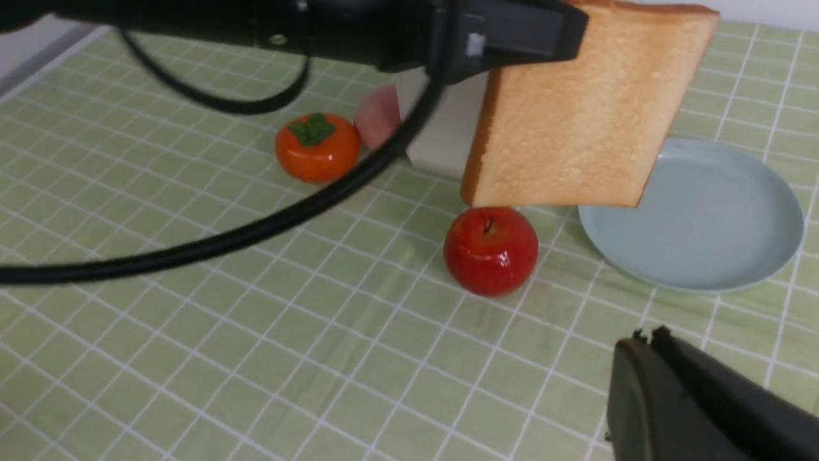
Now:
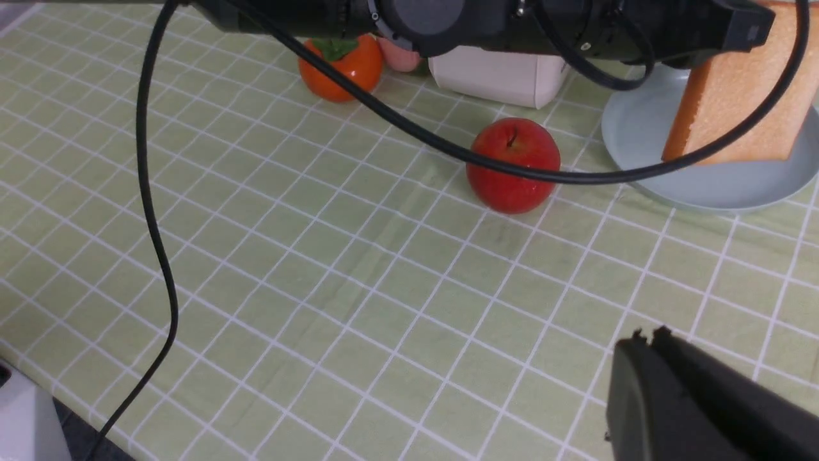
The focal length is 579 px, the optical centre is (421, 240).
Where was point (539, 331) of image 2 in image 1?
[522, 422]
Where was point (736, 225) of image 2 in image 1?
[718, 306]
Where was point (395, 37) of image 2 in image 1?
moved
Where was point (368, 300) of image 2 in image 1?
[343, 391]
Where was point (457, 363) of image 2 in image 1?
[437, 460]
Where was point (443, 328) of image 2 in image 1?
[422, 421]
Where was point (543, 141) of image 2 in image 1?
[520, 226]
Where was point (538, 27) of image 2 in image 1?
moved
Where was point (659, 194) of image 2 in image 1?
[639, 274]
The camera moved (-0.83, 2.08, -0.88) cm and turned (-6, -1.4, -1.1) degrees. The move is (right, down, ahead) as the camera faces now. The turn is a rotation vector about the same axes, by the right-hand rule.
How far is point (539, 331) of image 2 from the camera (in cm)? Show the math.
Same point in image 1: (522, 422)
Lens distortion: small
Corrected for the turn = (522, 422) rotated by (6, 1.4, 1.1) degrees = (531, 360)
Shift in y = 360 - 331 = 29 px
Pixels from centre = 360 - 240 = 120 px
Depth = (focal length * move down - pixels from centre * move ahead) / shift = (579 * 2.08 - 120 * (-0.88)) / 29 = (1204.32 - (-105.6)) / 29 = 1309.92 / 29 = 45.2 cm
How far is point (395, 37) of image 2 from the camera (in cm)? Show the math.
Same point in image 1: it moved, so can't triangulate
Depth ~ 29.4 cm
